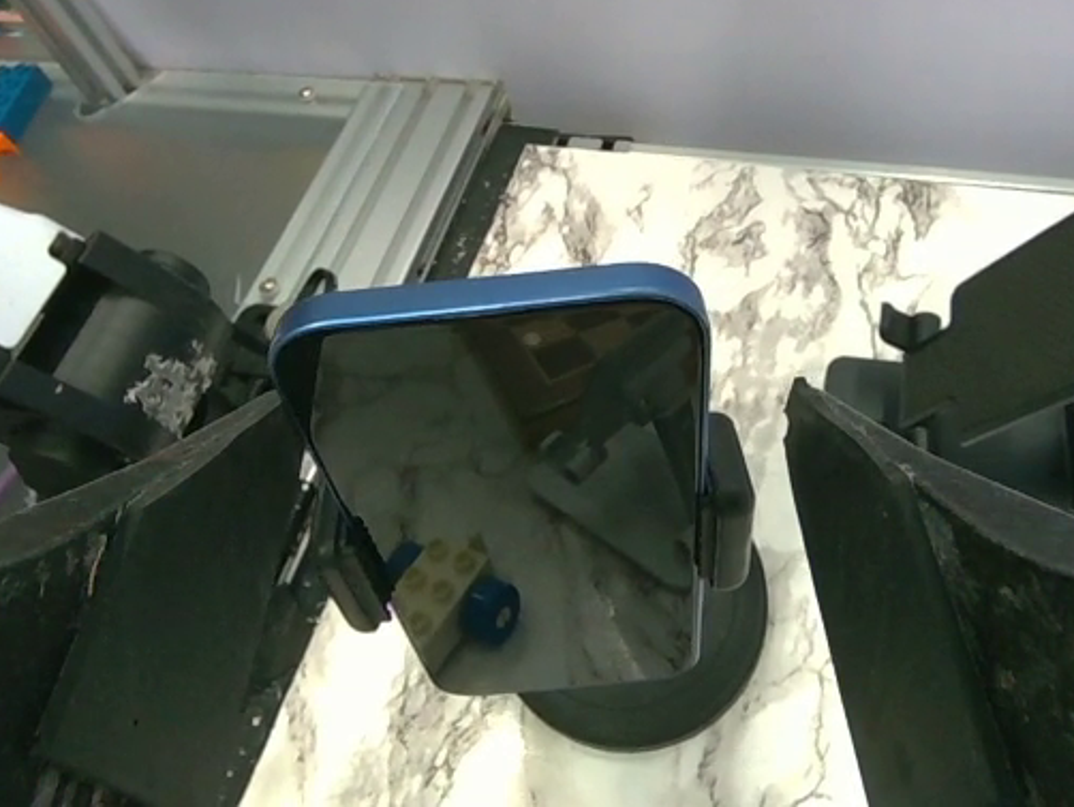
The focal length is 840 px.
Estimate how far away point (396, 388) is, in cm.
13.8
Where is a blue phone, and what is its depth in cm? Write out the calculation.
Pixel: (508, 422)
Edge pixels: (340, 501), (702, 465)
Span in pixels = sqrt((702 - 340)^2 + (501 - 465)^2) = 364 px
Actual span: about 6.9 cm
Distance = focal length * actual span / span in pixels = 840 * 6.9 / 364 = 15.9 cm
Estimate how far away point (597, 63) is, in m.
0.50
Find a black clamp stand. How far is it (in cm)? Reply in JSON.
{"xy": [1002, 390], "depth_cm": 27.7}
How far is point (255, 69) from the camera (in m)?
0.60
